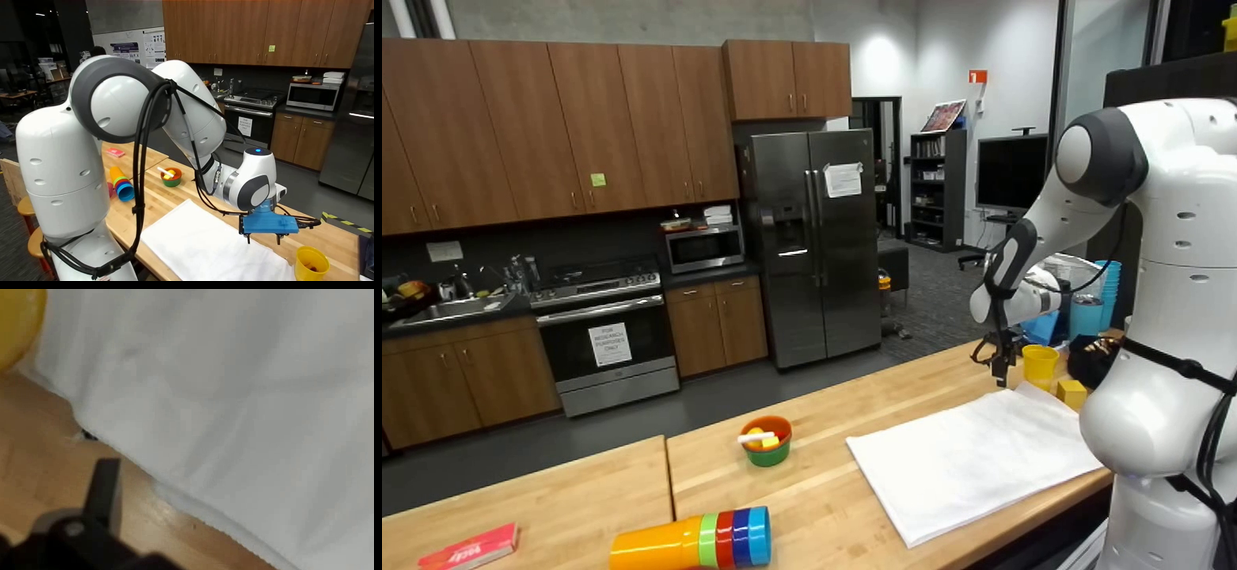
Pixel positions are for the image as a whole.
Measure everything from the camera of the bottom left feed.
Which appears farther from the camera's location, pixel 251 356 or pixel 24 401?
pixel 24 401

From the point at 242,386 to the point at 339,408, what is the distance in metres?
0.05

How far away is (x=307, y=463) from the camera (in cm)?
26.9

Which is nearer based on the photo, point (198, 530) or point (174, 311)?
point (174, 311)

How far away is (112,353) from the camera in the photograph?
0.26m

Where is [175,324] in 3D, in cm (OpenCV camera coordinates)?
(-0.6, -5.2, 24.8)

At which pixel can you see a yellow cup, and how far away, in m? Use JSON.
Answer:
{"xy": [1, 301], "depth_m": 0.173}

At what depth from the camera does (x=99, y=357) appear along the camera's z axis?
25.7 centimetres

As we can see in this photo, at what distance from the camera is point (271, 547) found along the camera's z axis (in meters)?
0.29

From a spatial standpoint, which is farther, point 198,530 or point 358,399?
point 198,530

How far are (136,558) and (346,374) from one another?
0.18 meters

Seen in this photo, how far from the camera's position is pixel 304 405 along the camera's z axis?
0.26 m

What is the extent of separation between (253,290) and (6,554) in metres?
0.18

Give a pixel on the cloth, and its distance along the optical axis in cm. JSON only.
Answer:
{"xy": [314, 328], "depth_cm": 24.6}

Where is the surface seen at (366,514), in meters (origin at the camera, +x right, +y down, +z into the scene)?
(0.096, 0.045, 0.275)

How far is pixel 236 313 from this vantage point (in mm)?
245

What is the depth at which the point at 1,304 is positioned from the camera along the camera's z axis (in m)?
0.17

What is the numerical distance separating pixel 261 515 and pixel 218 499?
1.00 inches

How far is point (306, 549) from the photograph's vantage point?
0.934 feet
